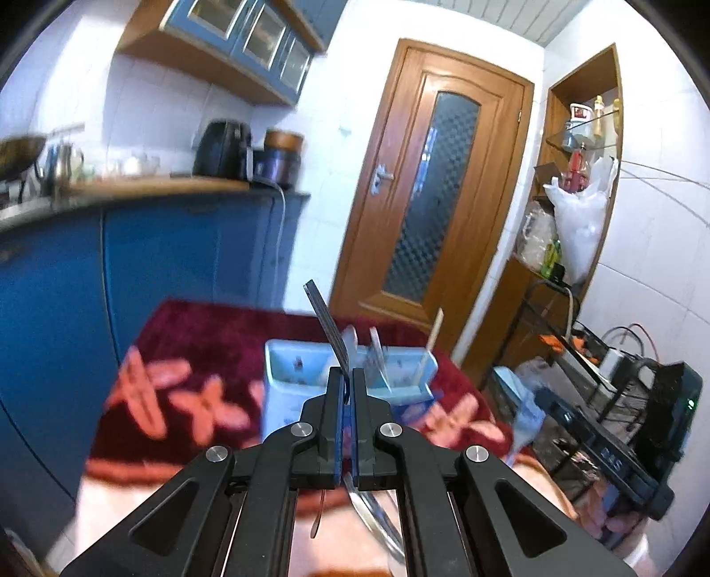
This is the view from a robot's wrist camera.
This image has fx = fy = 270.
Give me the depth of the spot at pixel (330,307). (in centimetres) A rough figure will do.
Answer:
174 centimetres
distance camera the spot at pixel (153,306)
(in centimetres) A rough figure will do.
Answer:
63 centimetres
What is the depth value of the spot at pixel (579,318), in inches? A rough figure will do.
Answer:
24 inches
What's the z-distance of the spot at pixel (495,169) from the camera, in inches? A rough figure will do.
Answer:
49 inches
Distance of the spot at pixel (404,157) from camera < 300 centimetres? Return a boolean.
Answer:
true
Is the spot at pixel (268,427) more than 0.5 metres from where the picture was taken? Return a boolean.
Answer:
false
